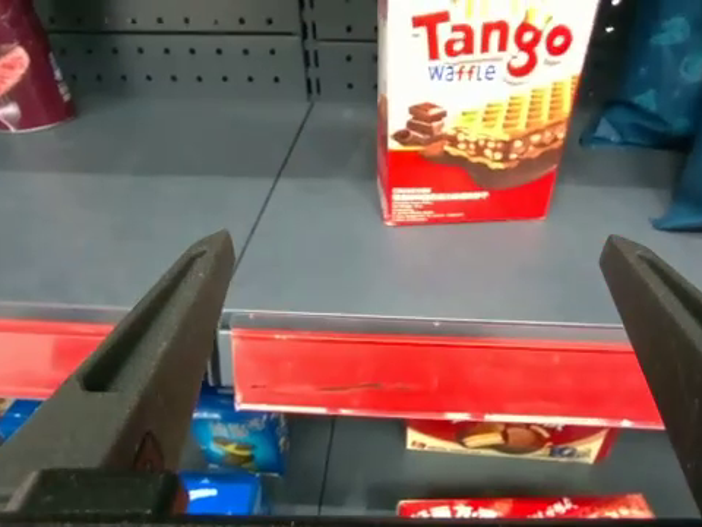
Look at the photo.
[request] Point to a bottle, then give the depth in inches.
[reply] I don't see a bottle.
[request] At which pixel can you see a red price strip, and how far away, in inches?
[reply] [432, 376], 9 inches
